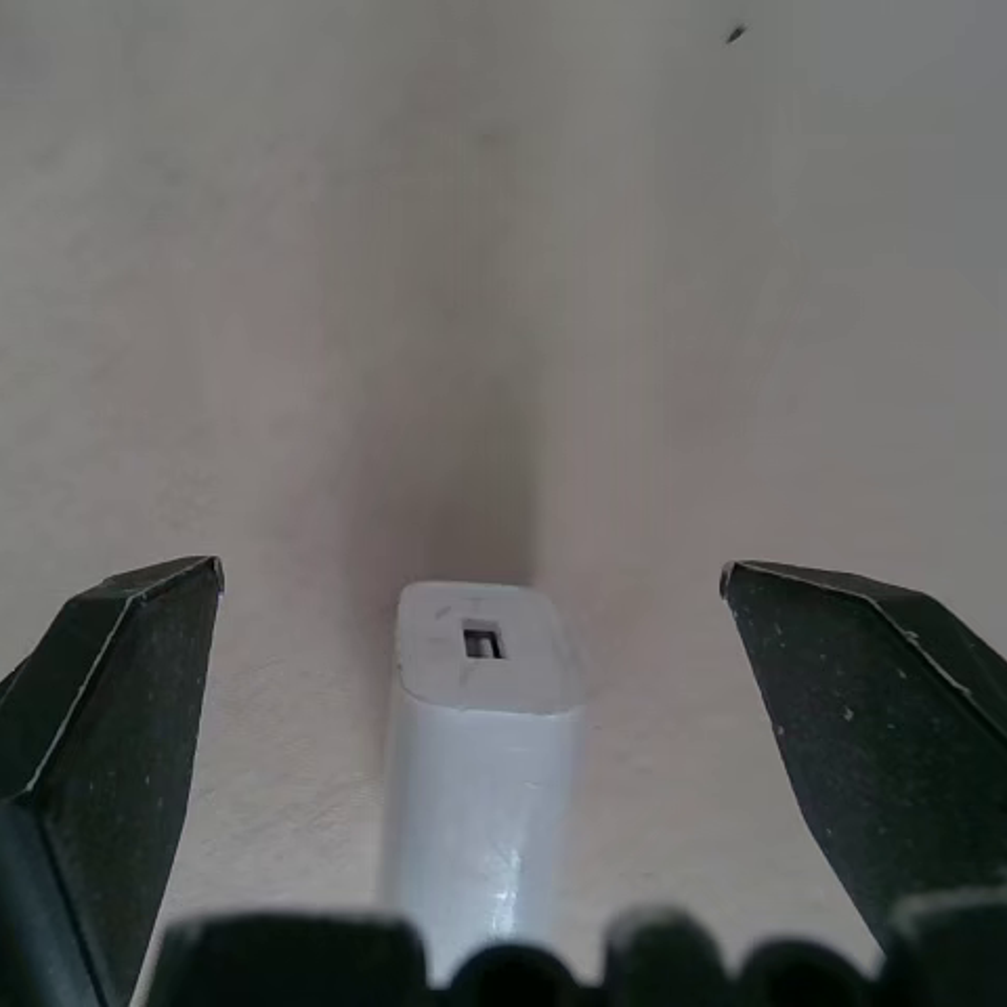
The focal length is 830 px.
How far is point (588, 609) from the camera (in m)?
0.137
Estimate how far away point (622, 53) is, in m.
0.121
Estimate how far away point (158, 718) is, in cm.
8.0
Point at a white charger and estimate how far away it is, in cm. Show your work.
Location: (481, 724)
Edges: (386, 774), (572, 787)
Apparent size = √((572 - 386)² + (787 - 774)²) = 186 px
Actual size ≈ 2.2 cm
Distance = focal length × actual size / apparent size = 830 × 2.2 / 186 = 9.8 cm
